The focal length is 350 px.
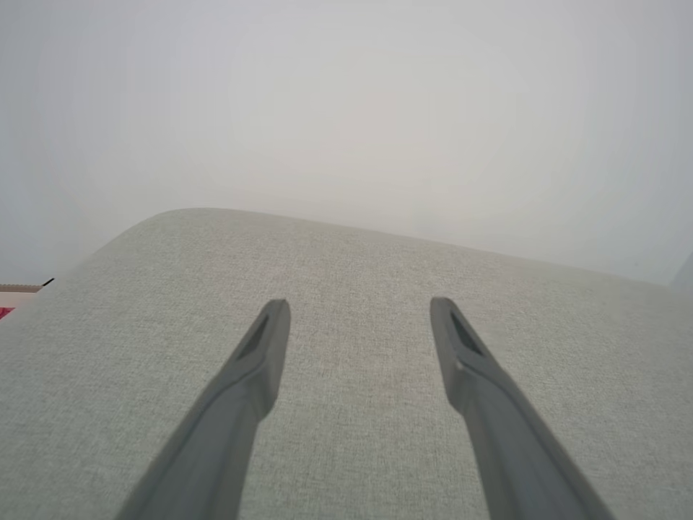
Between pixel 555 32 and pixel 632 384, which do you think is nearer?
pixel 632 384

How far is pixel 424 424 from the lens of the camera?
228 mm

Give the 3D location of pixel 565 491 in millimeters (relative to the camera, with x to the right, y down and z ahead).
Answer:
(34, 36, 51)

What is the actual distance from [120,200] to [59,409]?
63.3cm

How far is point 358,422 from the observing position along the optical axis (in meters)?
0.225

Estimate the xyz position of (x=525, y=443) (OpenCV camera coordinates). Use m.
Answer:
(0.032, 0.033, 0.059)

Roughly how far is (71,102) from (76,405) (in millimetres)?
663

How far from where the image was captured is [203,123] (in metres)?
0.655

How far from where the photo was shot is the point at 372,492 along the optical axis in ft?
0.628

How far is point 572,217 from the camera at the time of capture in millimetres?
670

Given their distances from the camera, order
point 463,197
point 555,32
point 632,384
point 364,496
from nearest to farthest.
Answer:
point 364,496
point 632,384
point 555,32
point 463,197

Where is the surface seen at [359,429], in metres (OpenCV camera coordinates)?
(0.008, 0.109, 0.221)

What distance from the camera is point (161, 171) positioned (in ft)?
2.312

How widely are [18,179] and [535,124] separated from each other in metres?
1.014

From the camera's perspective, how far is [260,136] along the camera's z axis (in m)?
0.656

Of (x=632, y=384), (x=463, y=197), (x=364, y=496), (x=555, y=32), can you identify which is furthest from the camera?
(x=463, y=197)

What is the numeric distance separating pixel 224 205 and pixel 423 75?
440mm

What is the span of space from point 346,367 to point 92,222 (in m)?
0.760

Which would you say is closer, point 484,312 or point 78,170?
point 484,312

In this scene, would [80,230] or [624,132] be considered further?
[80,230]

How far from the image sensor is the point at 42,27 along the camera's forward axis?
1.961ft

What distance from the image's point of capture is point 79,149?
0.697m

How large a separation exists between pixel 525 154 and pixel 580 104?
0.115m
